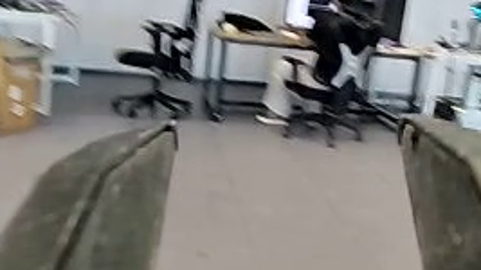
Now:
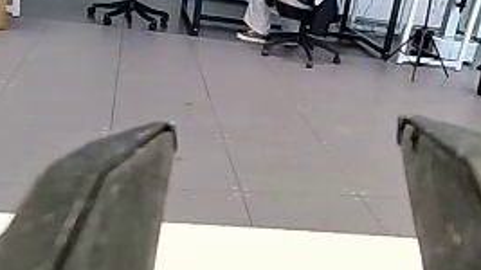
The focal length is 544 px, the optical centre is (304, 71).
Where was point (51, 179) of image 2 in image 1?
on the gripper
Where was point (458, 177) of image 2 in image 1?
on the gripper
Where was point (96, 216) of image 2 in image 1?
on the gripper
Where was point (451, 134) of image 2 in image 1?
on the gripper
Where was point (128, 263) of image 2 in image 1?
on the gripper
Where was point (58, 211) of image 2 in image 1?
on the gripper
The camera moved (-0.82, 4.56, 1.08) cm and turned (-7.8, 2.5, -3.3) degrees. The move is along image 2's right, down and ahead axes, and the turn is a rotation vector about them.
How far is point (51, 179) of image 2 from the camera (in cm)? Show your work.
Same point in image 1: it moves with the camera, so can't triangulate
Estimated depth: about 7.4 cm
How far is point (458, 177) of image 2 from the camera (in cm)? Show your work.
Same point in image 1: it moves with the camera, so can't triangulate
Estimated depth: about 7.4 cm
